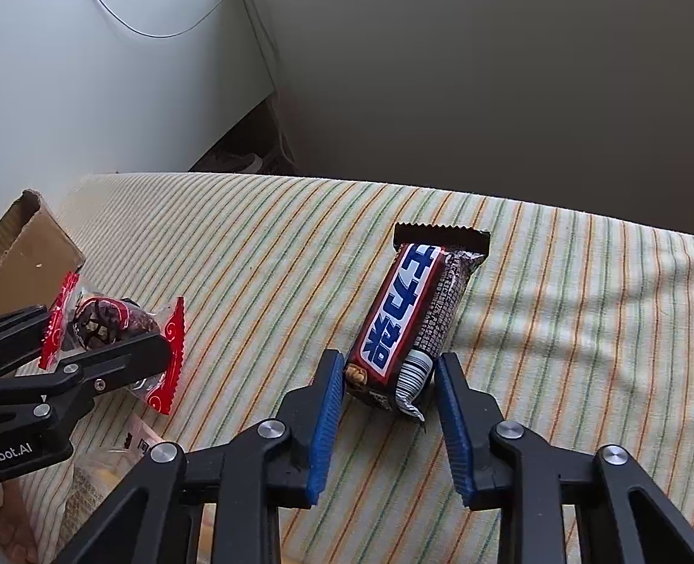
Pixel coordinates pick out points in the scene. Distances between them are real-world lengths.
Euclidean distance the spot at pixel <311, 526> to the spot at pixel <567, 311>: 13 cm
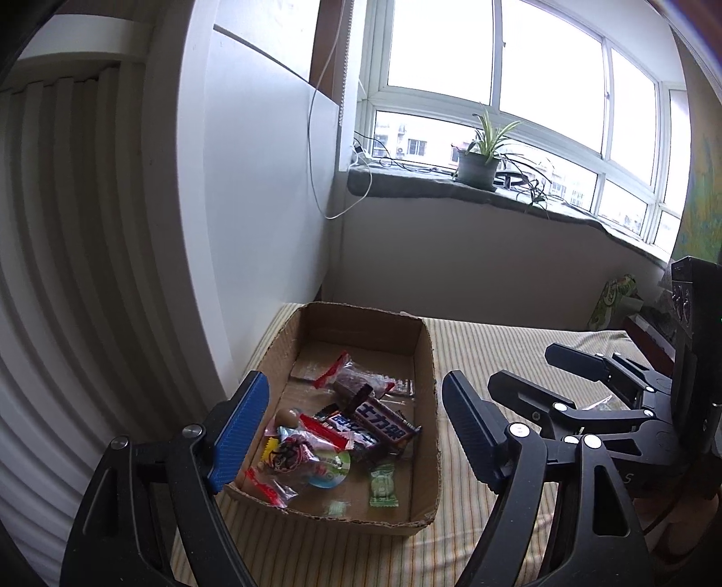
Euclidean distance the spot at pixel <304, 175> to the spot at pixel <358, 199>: 32 cm
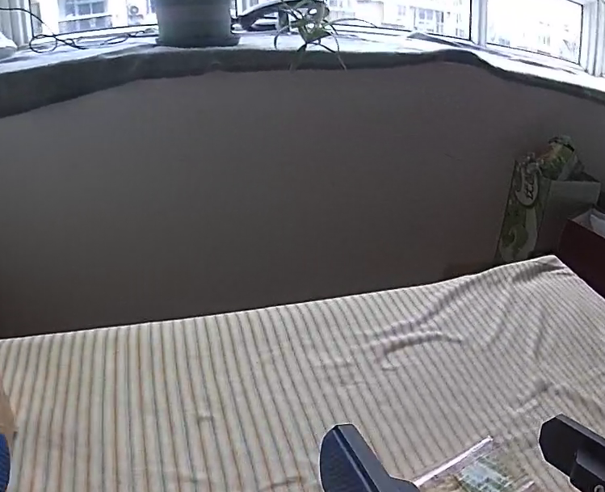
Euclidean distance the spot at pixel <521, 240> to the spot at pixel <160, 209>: 75 cm
